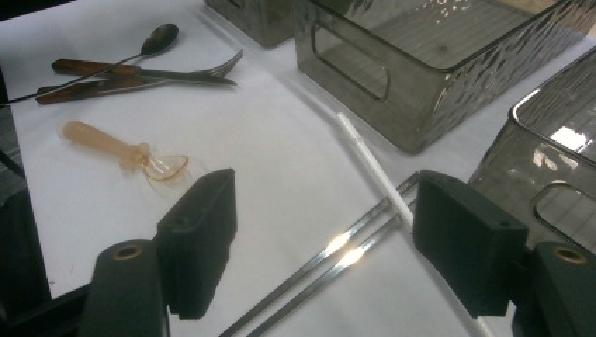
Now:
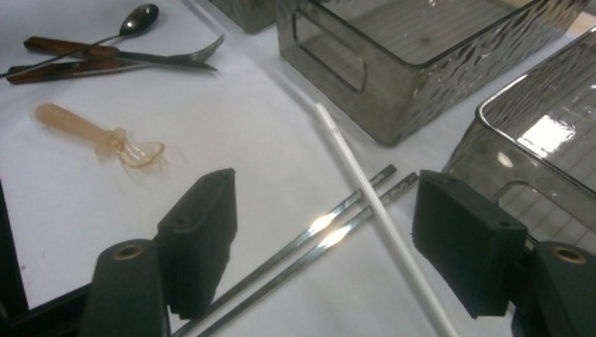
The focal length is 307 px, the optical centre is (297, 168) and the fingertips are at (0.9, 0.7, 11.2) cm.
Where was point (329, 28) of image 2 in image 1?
[350, 38]
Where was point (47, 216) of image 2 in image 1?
[74, 231]
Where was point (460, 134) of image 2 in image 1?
[489, 137]
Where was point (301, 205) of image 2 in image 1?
[325, 214]
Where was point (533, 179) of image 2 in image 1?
[575, 179]
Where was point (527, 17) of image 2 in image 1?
[550, 20]
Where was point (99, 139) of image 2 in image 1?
[123, 154]
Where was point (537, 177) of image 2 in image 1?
[579, 177]
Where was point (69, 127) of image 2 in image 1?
[95, 143]
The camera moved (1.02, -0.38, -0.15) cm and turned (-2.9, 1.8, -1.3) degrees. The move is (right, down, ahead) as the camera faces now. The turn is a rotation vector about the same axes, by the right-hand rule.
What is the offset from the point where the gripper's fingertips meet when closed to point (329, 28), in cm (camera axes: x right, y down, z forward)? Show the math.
Match in image 1: (350, 38)
Lens distortion: small
With the camera's turn undone = (350, 38) rotated by (2.9, -1.8, 1.3) degrees = (344, 21)
Parallax in x = 344 - 329 = 15 px
Pixels from centre = 344 - 297 = 47 px
Depth = (focal length * move right - pixels from centre * move ahead) / parallax = (307 * 1.02 - 47 * (-0.15)) / 15 = (313.14 - (-7.05)) / 15 = 320.19 / 15 = 21.3 cm
Right of the camera = (x - centre x) * depth / focal length = (329 - 297) * 21.3 / 307 = 2.2 cm
Down from the camera = (y - centre y) * depth / focal length = (28 - 168) * 21.3 / 307 = -9.7 cm
Offset = (right, down, depth) - fingertips = (2.2, -9.7, 21.3) - (0.9, 0.7, 11.2) = (1.3, -10.4, 10.1) cm
Is that point where the fingertips would close? no
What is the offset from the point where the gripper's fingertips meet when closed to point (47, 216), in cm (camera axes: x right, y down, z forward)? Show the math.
Match in image 1: (74, 231)
Lens distortion: small
With the camera's turn undone = (74, 231) rotated by (2.9, -1.8, 1.3) degrees = (60, 211)
Parallax in x = 60 - 47 = 13 px
Pixels from centre = 60 - 297 = -237 px
Depth = (focal length * move right - pixels from centre * move ahead) / parallax = (307 * 1.02 - (-237) * (-0.15)) / 13 = (313.14 - 35.55) / 13 = 277.59 / 13 = 21.4 cm
Right of the camera: about -17.7 cm
Down from the camera: about 3.4 cm
Offset = (right, down, depth) - fingertips = (-17.7, 3.4, 21.4) - (0.9, 0.7, 11.2) = (-18.6, 2.7, 10.2) cm
Is that point where the fingertips would close? no
